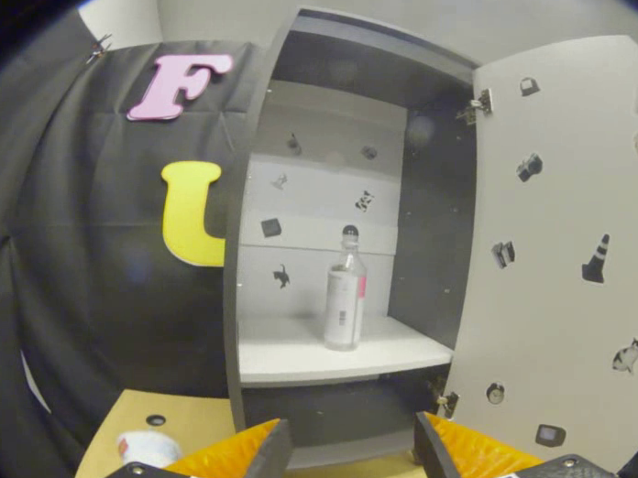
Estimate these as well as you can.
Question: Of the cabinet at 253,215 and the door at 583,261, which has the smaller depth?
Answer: door

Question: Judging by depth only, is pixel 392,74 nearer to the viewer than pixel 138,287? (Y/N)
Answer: Y

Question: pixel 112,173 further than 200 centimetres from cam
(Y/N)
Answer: N

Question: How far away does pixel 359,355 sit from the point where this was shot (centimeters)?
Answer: 43.2

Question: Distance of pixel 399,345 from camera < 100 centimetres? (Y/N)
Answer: Y

